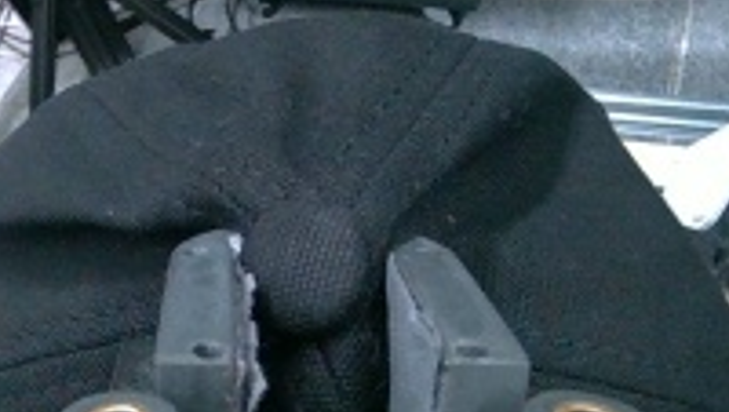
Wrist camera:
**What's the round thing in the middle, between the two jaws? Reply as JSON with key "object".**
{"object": "fabric-covered button"}

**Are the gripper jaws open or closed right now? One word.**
Open

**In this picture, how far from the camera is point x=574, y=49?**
1549 mm

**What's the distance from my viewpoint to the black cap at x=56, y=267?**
118 mm

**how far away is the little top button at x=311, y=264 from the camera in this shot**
107 mm

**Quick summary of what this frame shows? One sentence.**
A gripper's two grey fingers are positioned either side of a round, fabric-covered knob on a piece of dark stitched fabric.

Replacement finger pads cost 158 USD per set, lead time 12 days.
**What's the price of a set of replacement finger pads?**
A set of replacement finger pads costs 158 USD.

